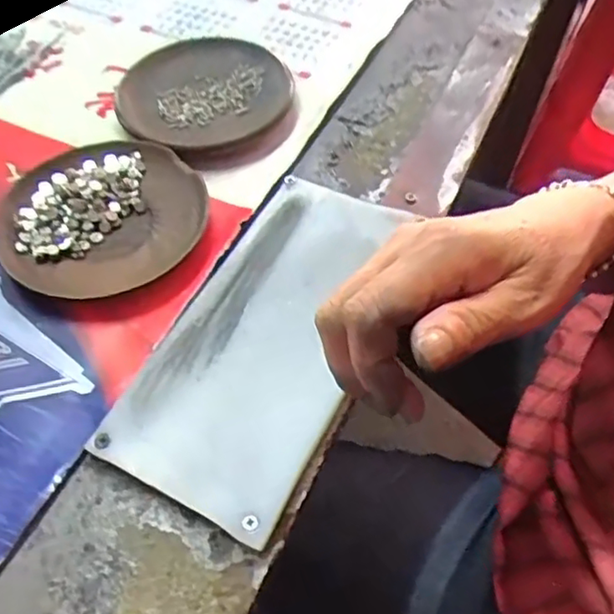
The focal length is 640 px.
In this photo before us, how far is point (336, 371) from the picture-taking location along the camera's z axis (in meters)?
0.263

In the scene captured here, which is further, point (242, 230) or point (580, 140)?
point (580, 140)

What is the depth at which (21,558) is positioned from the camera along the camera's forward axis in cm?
27.3

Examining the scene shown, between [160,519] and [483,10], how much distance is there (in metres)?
0.439

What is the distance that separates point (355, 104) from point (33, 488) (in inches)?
11.96

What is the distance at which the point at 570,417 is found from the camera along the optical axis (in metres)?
0.358

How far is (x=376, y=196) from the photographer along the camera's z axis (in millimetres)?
387

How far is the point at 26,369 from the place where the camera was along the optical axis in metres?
0.324

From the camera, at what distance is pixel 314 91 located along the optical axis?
1.437ft

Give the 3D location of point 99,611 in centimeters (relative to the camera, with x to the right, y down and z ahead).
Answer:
(-8.4, 12.4, 26.1)

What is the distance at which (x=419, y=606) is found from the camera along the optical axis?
0.370 meters

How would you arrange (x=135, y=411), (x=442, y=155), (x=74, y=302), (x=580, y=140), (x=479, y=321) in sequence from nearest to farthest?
(x=479, y=321), (x=135, y=411), (x=74, y=302), (x=442, y=155), (x=580, y=140)

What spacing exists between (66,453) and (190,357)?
0.072m

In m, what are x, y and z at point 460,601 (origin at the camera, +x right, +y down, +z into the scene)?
(0.088, 0.168, 0.367)

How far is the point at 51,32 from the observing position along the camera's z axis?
53.2cm

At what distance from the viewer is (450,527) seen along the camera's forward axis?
0.404m

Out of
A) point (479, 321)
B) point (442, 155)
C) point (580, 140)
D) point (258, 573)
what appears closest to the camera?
point (479, 321)

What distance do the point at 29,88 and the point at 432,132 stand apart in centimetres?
29.7

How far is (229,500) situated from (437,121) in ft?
0.939

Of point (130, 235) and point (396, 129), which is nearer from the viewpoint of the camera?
point (130, 235)

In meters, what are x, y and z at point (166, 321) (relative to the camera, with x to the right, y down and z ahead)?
(-0.074, 0.008, 0.339)

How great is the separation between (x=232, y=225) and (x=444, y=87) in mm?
190

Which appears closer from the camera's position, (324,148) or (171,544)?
(171,544)
